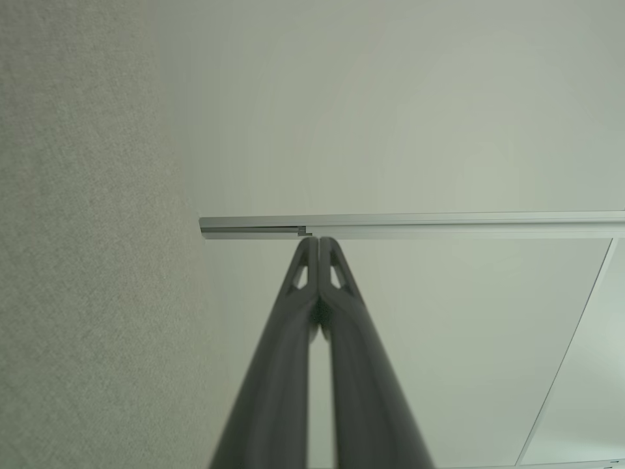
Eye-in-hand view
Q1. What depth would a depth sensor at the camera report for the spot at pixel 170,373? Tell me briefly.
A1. Depth: 0.325 m.

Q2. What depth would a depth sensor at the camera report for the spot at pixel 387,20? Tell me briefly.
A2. Depth: 0.562 m.

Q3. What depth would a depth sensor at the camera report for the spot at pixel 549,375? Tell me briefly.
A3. Depth: 0.972 m.

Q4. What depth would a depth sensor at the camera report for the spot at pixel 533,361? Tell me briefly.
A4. Depth: 0.949 m.

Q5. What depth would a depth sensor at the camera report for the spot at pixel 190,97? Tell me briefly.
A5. Depth: 0.634 m.

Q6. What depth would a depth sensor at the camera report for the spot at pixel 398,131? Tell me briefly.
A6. Depth: 0.655 m.

